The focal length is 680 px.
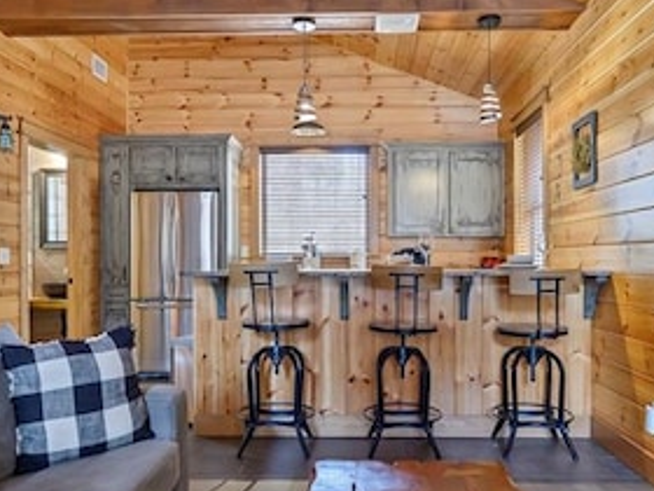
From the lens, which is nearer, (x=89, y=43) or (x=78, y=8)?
(x=78, y=8)

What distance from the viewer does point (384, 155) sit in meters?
7.24

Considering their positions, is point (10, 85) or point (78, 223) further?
point (78, 223)

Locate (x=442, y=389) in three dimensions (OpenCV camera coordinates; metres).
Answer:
(0.78, 0.98, 4.44)

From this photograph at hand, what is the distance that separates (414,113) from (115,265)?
344 centimetres

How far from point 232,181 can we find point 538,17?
3304mm

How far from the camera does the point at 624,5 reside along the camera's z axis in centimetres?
385

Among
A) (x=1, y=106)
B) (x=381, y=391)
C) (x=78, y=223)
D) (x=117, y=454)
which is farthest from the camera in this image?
(x=78, y=223)

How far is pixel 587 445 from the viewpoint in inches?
162

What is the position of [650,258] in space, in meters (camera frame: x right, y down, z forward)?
(1.69, 0.08, 3.46)

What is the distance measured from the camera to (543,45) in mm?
5364

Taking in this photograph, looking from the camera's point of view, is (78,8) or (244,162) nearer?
(78,8)

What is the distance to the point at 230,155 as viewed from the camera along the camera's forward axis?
6753 millimetres

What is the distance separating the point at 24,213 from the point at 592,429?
14.5ft

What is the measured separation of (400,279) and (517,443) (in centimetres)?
129

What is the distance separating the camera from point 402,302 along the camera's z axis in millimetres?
4474

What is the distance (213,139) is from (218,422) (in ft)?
10.2

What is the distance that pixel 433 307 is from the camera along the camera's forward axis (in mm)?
4490

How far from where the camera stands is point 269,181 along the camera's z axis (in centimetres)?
745

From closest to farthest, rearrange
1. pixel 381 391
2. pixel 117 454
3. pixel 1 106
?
1. pixel 117 454
2. pixel 381 391
3. pixel 1 106

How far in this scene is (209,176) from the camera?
6634 mm

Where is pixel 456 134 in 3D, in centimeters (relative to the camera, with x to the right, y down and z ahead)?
(138, -114, 722)

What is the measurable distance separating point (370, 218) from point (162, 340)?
2.50m
